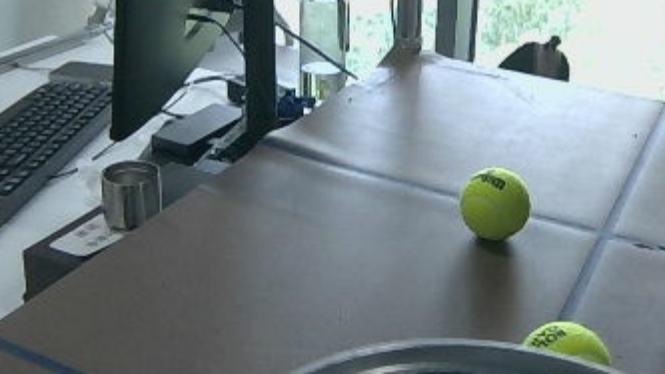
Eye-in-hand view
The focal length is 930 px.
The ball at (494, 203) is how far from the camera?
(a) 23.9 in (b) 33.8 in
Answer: b
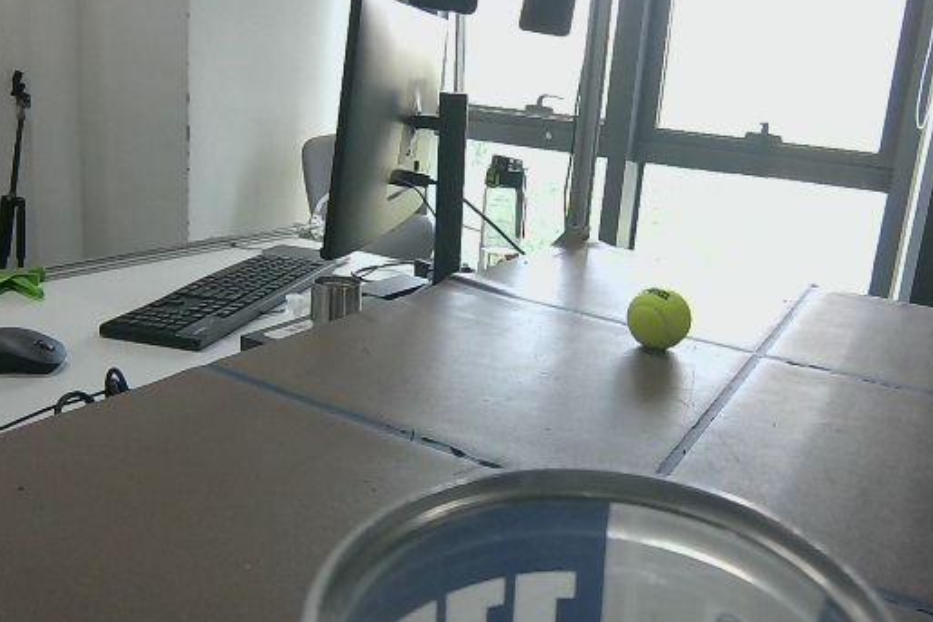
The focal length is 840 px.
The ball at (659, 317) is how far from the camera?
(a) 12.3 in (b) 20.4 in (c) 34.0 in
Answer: c
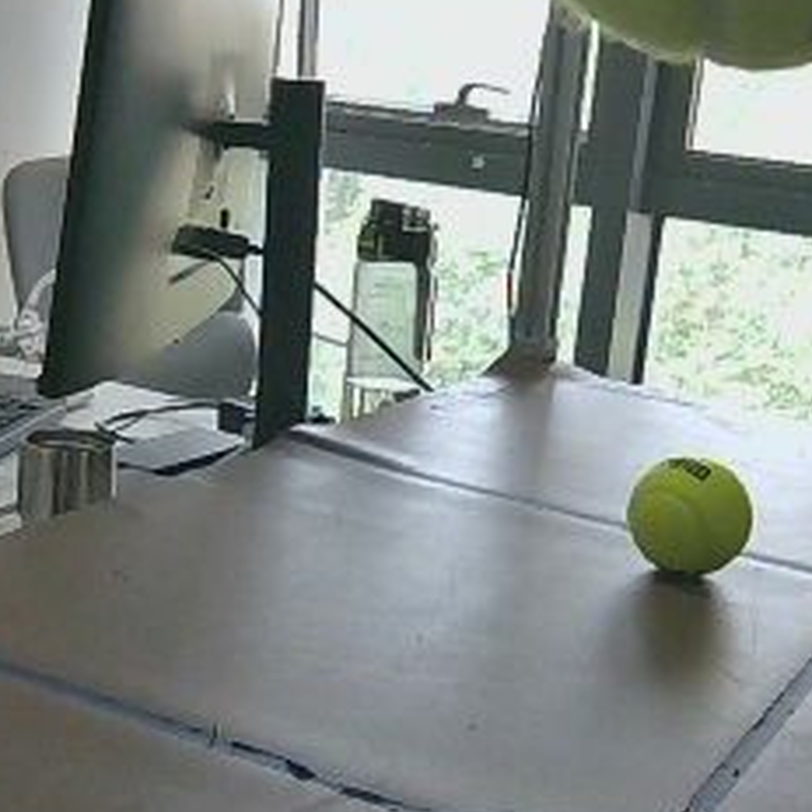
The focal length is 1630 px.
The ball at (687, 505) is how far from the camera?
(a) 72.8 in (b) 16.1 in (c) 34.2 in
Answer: c
